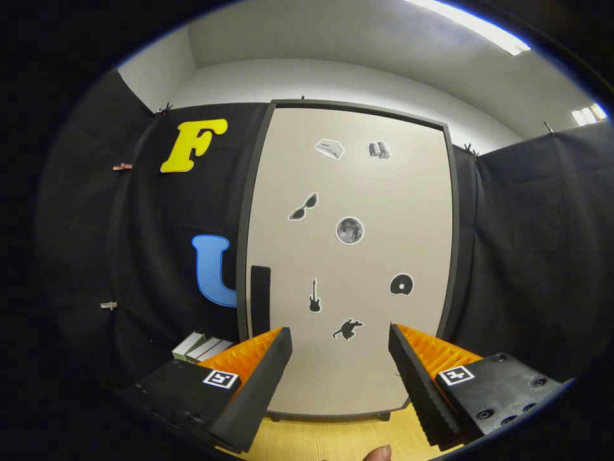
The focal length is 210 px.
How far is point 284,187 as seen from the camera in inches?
13.90

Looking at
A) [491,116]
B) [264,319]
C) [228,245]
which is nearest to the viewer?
[264,319]

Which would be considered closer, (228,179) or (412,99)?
(228,179)

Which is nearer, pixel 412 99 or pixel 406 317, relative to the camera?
pixel 406 317

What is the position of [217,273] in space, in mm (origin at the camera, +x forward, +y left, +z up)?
(856, 401, -211)

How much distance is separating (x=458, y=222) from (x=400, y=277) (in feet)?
0.547

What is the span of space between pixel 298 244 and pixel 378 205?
15.3 centimetres

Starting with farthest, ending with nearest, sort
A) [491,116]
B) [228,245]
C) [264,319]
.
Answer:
[491,116] > [228,245] > [264,319]

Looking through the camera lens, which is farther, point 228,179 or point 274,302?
point 228,179

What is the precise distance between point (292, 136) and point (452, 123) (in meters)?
1.786

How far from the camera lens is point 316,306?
32.8 centimetres

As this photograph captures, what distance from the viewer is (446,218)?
0.323m

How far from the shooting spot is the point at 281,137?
366 millimetres

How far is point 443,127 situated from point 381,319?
0.478 meters

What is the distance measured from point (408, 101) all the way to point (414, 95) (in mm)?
157

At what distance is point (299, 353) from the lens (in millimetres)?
321

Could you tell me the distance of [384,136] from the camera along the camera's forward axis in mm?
350

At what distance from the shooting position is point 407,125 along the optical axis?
1.143 ft

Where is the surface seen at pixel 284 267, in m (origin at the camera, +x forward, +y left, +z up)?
(0.338, 0.038, -0.070)

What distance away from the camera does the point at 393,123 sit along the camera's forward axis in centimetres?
35.1

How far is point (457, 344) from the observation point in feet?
2.451

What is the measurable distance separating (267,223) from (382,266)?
0.208 metres

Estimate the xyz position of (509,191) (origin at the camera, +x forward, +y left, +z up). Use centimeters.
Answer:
(57.9, -86.7, 21.9)
